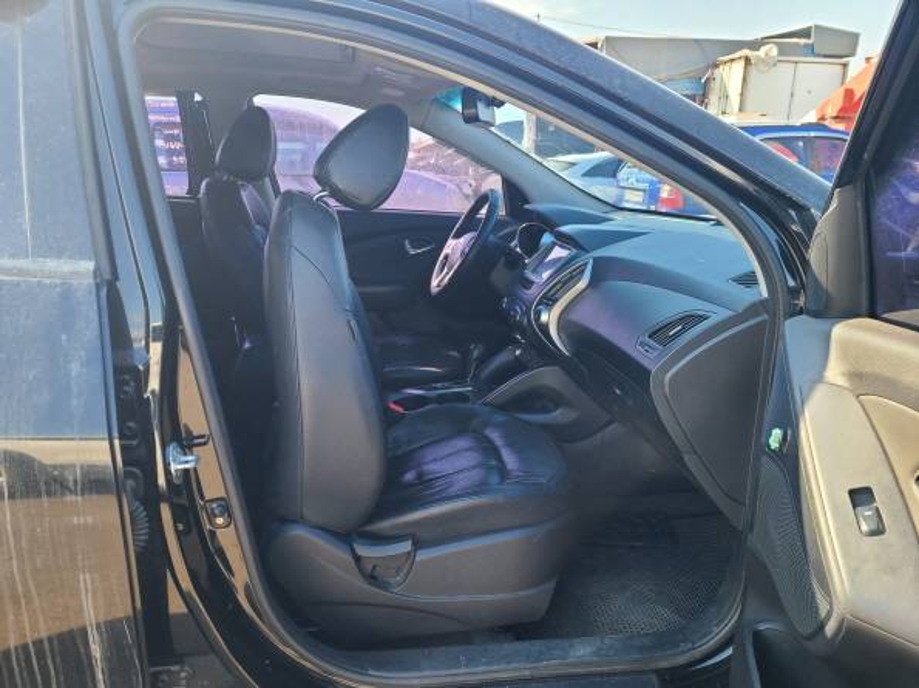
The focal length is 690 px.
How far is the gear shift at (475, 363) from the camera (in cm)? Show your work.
Edges: (484, 344), (466, 380)
Actual span: about 11.6 cm
Span in the image = sqrt((484 - 466)^2 + (380 - 344)^2) = 40 px
Distance = focal length * actual span / span in the image = 690 * 11.6 / 40 = 200.1 cm
